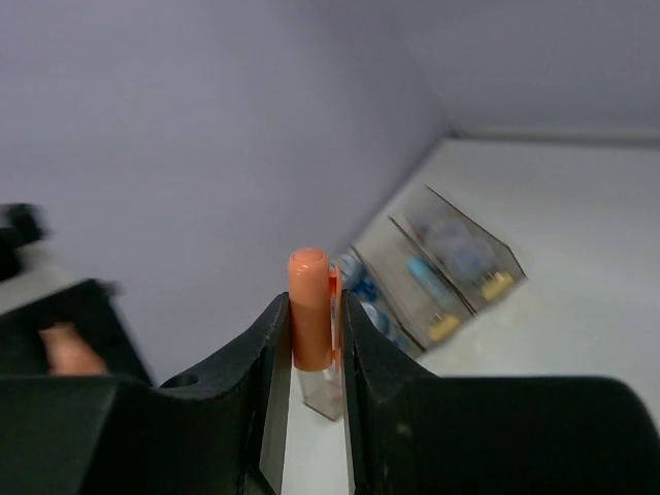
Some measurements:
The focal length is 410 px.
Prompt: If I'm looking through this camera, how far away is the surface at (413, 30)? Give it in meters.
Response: around 0.715 m

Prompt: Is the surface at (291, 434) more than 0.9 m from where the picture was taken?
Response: no

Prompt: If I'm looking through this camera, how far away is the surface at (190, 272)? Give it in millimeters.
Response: around 683 mm

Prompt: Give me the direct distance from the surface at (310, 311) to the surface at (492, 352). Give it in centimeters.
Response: around 39.5 cm

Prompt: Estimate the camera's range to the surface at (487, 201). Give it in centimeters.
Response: around 63.2 cm

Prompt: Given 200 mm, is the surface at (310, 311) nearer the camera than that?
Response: yes

